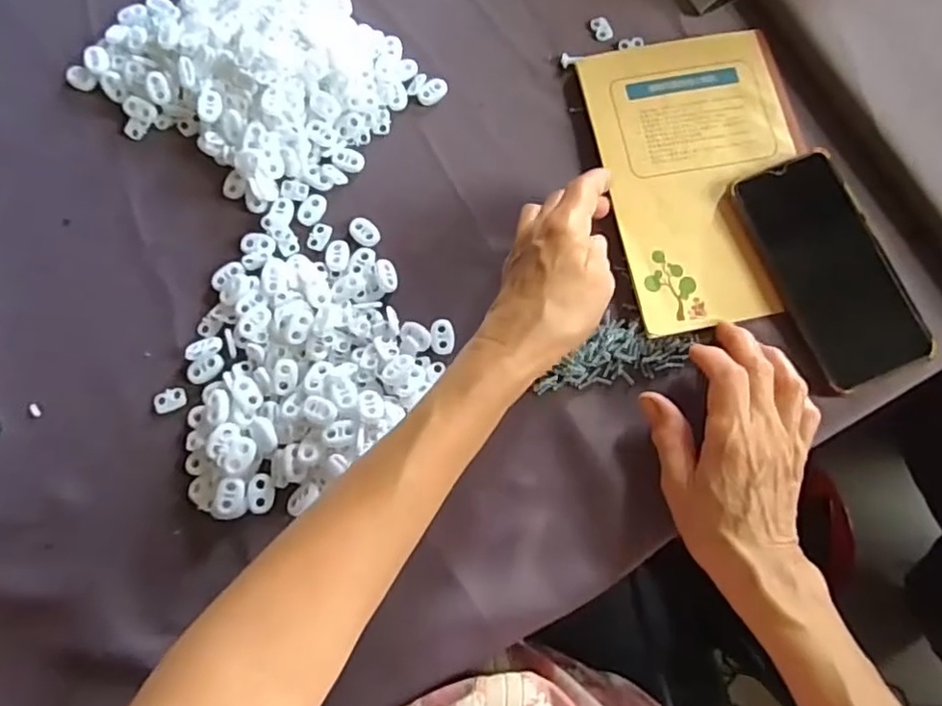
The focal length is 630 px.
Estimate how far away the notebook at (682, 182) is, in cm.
43.2
